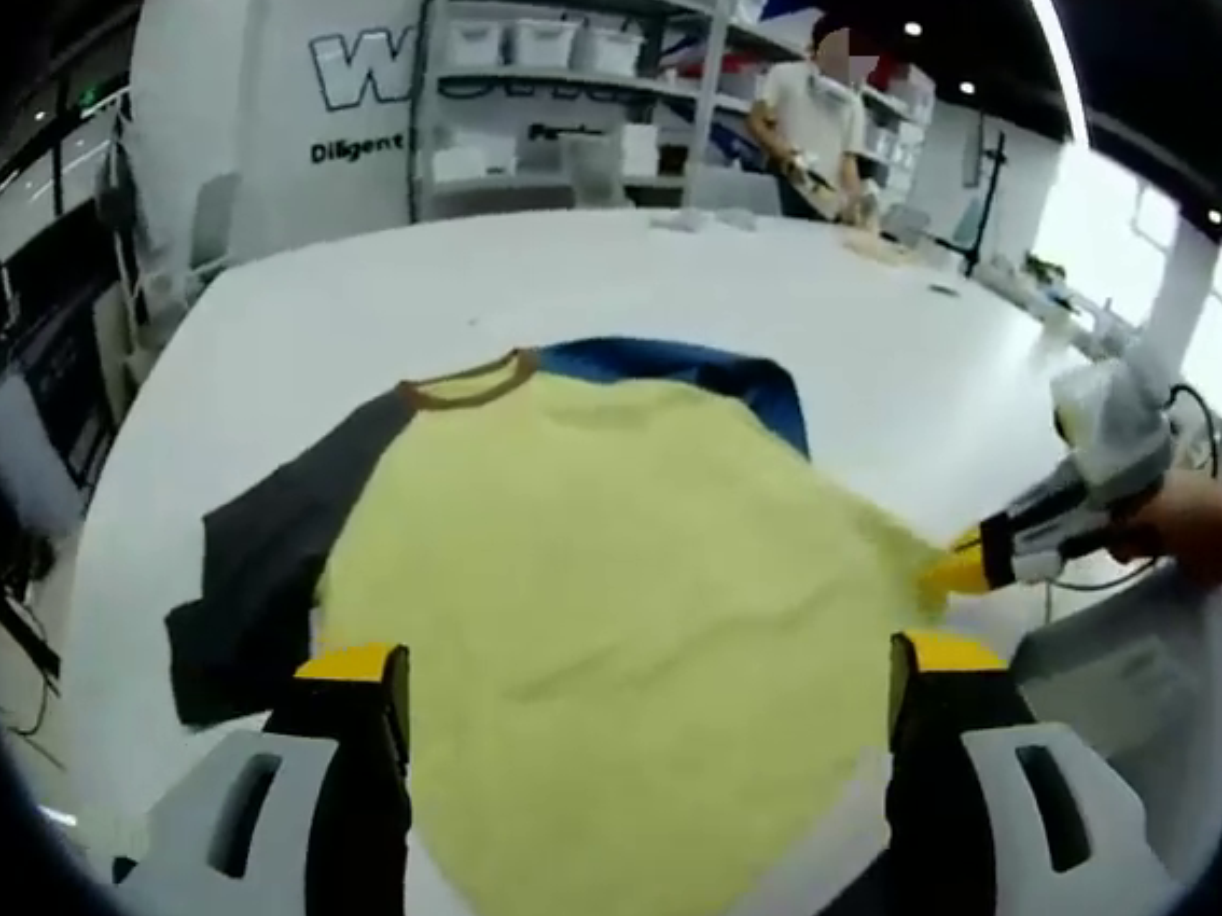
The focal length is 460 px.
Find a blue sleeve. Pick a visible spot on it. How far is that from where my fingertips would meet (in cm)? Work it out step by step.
Where the fingertips would meet: at (636, 610), depth ~ 12.4 cm
Blue sleeve: at (748, 380), depth ~ 41.3 cm
Ahead = object depth - fingertip depth = 41.3 - 12.4 = 28.9 cm
Right of the fingertips ~ 9.8 cm
Down from the fingertips ~ -10.0 cm
Distance = sqrt(ahead**2 + right**2 + down**2) = sqrt(28.9**2 + 9.8**2 + (-10.0)**2) = 32.1 cm
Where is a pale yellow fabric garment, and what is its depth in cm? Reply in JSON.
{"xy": [647, 613], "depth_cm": 24.2}
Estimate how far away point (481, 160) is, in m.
1.776
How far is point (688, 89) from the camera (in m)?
1.999
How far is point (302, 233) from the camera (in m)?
1.764
